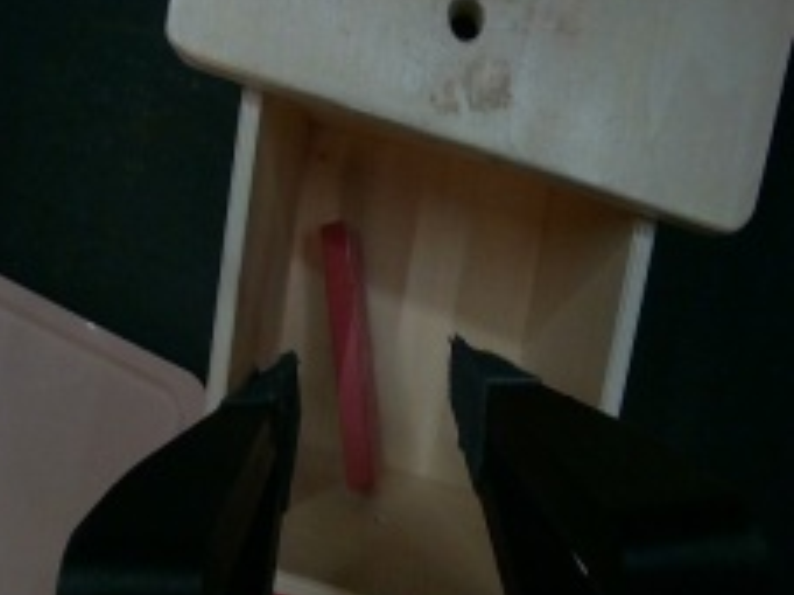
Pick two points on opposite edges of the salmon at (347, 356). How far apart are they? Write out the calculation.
Real span ≈ 1.6 cm
Opposite edges: (332, 358), (370, 355)
Span in pixels = √((370 − 332)² + (358 − 355)²) = 38 px
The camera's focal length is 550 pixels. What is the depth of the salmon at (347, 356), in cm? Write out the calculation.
Distance = focal length × real span / span in pixels = 550 × 1.6 / 38 = 23.2 cm
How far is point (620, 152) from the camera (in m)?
0.13
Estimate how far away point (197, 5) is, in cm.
13.4
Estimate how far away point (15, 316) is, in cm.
24.9
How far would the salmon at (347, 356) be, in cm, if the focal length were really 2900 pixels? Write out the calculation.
Distance = focal length × real span / span in pixels = 2900 × 1.6 / 38 = 122.1 cm
